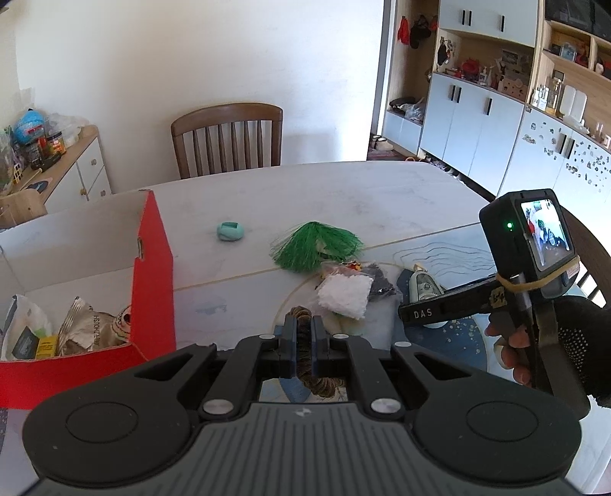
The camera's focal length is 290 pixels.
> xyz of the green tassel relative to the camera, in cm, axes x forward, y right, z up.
(35.3, 1.5, 1.5)
